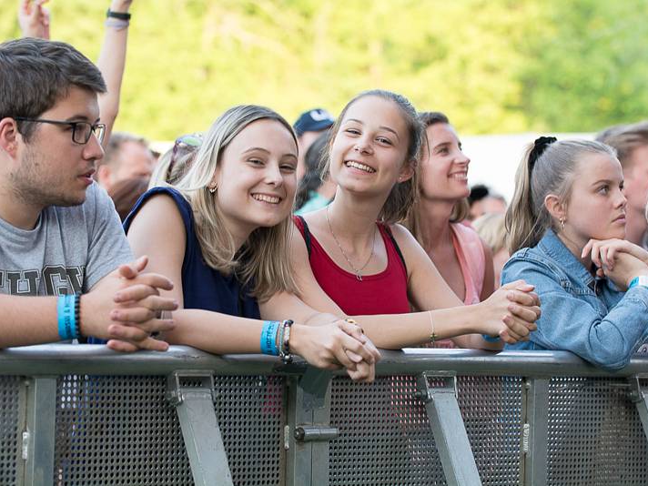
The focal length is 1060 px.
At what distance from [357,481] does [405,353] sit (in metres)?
0.42

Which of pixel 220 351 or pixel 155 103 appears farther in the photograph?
pixel 155 103

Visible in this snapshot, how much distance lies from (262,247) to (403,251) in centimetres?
79

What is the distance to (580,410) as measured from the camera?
368 centimetres

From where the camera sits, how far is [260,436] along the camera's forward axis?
3091 mm

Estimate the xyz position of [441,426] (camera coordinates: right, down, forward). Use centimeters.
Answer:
(36, 56, 327)

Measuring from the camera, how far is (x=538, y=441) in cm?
354

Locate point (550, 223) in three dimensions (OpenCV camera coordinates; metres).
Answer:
(0.94, -0.08, 4.41)

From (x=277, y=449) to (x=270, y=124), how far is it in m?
1.22

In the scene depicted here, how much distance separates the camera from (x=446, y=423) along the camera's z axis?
3275 millimetres

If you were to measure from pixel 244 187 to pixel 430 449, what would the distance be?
1.08 m

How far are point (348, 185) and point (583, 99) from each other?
1986cm

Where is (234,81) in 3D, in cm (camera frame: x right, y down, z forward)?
(-182, -327, 2154)

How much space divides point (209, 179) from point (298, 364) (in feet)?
2.86

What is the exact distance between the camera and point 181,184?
12.4 ft

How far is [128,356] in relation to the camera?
2.84 metres

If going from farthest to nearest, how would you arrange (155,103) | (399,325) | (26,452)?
(155,103), (399,325), (26,452)

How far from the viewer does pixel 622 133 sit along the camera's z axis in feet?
21.6

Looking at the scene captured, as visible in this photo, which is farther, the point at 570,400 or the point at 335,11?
the point at 335,11

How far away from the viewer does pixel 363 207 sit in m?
4.21

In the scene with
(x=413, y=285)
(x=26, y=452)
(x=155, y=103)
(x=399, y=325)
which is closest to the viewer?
(x=26, y=452)

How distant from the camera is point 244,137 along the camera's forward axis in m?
3.74
